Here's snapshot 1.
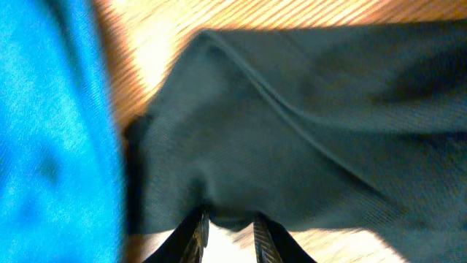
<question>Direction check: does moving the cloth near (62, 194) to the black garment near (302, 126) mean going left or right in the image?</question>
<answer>right</answer>
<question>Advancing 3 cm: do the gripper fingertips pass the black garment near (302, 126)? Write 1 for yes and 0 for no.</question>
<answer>1</answer>
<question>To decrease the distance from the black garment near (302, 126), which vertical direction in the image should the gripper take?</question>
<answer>up</answer>
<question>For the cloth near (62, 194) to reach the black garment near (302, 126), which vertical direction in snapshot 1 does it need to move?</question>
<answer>up</answer>
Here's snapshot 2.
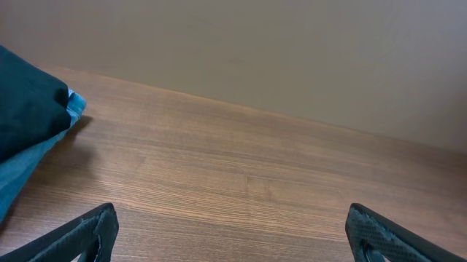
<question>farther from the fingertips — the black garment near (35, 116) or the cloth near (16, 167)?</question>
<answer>cloth</answer>
